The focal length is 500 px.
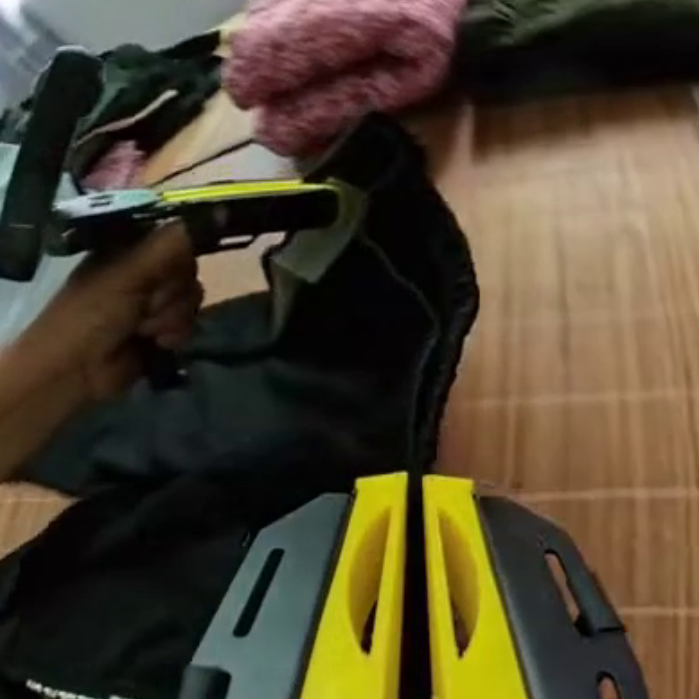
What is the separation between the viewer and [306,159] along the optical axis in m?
0.80

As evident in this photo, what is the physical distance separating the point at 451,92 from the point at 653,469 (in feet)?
1.99

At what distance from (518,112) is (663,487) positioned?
21.07 inches

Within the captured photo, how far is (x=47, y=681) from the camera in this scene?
46.2 cm

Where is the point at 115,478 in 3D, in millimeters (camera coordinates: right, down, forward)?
(-280, 136, 553)

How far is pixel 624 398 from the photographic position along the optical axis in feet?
1.15

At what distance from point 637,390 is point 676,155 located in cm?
31.1

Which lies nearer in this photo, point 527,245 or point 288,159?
point 527,245

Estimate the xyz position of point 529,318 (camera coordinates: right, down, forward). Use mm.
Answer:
(158, -32, 435)

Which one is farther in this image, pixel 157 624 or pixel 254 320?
pixel 254 320

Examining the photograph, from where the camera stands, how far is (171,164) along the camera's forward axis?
1061 mm

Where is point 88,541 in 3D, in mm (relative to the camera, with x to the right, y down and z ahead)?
(-323, 209, 540)

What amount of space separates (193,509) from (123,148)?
997 mm

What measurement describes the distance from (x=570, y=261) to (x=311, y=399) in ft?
0.90

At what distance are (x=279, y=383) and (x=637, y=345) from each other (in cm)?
33.2

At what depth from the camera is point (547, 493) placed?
336mm

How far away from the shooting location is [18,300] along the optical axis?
3.021ft

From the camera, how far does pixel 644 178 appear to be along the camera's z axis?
1.554 ft

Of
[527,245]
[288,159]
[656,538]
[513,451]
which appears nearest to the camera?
[656,538]

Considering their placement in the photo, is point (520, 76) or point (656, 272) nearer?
point (656, 272)

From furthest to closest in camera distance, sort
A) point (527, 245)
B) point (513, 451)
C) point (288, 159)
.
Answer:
point (288, 159) → point (527, 245) → point (513, 451)

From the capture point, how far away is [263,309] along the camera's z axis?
23.93 inches

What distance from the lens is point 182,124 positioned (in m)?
1.17
